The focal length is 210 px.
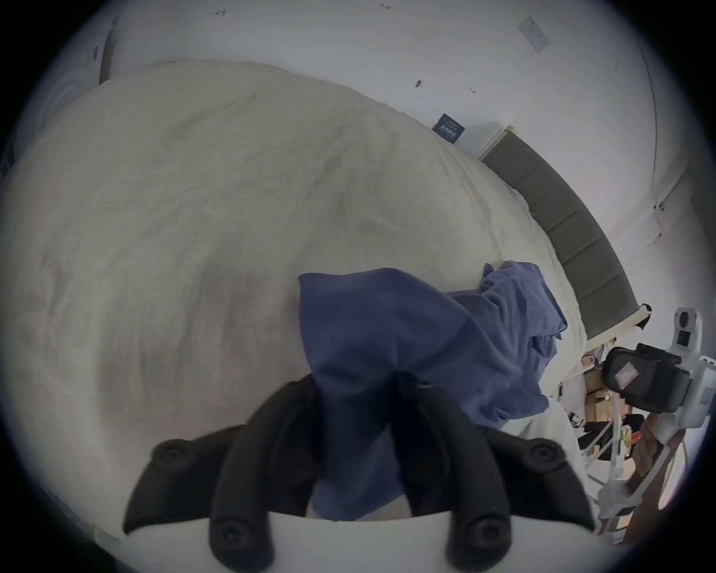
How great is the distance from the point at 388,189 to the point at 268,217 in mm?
151

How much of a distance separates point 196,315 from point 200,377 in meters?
0.03

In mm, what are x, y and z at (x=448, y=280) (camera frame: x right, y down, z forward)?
(93, -7, 206)

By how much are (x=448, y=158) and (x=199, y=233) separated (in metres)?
0.64

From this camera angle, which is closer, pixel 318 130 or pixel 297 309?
pixel 297 309

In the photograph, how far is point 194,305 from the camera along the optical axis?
0.09m

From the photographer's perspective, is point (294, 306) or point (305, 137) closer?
point (294, 306)

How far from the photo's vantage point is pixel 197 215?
0.371ft

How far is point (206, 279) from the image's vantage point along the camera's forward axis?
0.10 meters

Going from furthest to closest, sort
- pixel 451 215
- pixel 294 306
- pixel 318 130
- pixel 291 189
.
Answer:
pixel 451 215, pixel 318 130, pixel 291 189, pixel 294 306

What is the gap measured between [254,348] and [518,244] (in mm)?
607

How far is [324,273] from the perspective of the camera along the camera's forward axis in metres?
0.14

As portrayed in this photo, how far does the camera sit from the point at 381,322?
0.11m

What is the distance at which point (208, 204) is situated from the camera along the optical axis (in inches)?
4.74

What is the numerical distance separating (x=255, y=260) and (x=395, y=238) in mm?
126

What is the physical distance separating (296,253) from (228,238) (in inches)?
1.86

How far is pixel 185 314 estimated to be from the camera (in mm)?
88

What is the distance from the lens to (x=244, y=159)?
0.507 feet

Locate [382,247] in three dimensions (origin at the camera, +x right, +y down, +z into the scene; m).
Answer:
(0.021, -0.034, 0.180)

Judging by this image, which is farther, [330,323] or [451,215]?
[451,215]

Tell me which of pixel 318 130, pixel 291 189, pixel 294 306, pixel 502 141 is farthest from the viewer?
pixel 502 141

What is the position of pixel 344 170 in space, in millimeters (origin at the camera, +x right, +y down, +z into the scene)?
(-15, -129, 211)

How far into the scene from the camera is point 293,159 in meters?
0.18
